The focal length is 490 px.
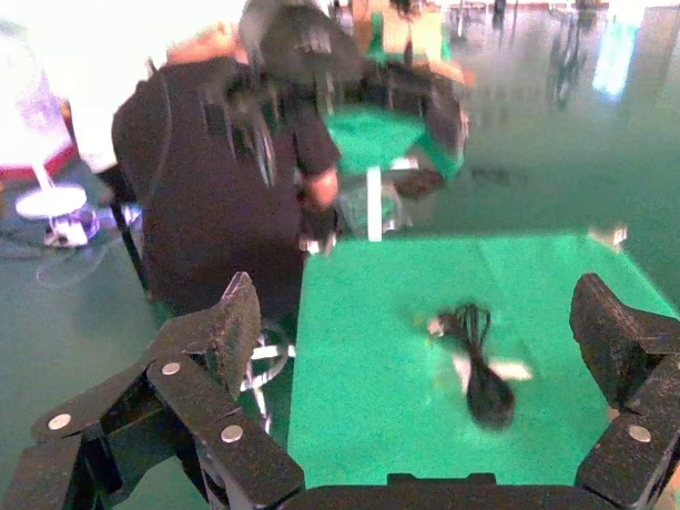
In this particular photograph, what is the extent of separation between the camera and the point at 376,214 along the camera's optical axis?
214.1 centimetres

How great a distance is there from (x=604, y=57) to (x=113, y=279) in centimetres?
468.5

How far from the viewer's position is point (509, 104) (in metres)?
3.679

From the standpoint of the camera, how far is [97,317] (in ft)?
6.604

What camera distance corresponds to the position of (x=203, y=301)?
3.950 feet

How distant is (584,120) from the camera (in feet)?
10.931

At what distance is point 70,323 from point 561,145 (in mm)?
2849

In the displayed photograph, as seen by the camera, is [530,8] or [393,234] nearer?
[393,234]

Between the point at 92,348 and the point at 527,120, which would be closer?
the point at 92,348

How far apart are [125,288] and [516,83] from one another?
3.460m

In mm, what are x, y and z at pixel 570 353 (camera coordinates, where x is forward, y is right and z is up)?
(660, 328, -140)

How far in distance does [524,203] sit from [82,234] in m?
2.211

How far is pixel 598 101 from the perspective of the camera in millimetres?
3590

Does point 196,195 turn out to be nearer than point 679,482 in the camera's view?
No

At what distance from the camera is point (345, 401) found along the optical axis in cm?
62.4

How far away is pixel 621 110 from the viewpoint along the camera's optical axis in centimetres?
343.6

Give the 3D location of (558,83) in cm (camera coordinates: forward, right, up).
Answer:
(396.5, 186.3, 146.2)

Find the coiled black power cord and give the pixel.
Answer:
[479, 363]
